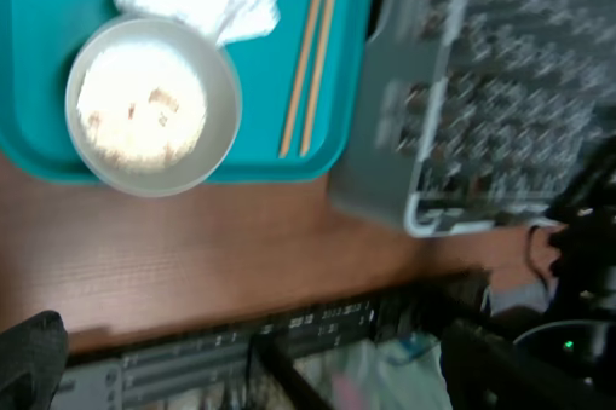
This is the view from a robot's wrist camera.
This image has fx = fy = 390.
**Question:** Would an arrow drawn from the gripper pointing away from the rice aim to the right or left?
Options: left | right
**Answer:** right

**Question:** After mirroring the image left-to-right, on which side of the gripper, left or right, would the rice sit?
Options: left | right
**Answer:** right

